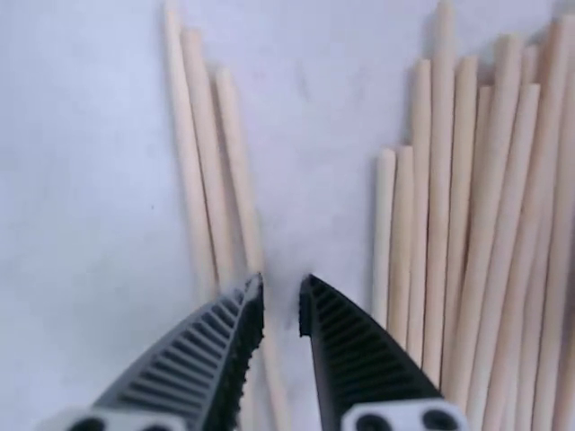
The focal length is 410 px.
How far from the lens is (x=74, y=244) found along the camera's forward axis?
146 mm

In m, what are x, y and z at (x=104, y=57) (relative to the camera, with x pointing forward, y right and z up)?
(0.129, -0.055, 0.049)

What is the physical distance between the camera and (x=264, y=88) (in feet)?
0.444

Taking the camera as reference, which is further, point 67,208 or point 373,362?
point 67,208

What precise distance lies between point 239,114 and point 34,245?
0.087m

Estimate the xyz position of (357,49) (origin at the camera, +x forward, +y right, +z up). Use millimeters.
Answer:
(132, 25, 52)

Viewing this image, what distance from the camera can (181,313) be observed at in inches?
6.08

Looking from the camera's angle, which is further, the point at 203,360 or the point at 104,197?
the point at 104,197

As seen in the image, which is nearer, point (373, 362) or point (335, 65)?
point (373, 362)

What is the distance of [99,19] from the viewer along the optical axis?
126 mm

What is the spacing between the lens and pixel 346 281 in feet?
0.516

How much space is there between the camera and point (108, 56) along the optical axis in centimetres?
12.9

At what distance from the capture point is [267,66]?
133 millimetres

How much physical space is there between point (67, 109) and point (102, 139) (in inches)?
0.55

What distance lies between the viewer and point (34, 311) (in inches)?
6.02

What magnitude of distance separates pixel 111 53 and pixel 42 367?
12.2 centimetres

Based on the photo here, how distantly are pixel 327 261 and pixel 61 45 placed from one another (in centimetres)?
11.5
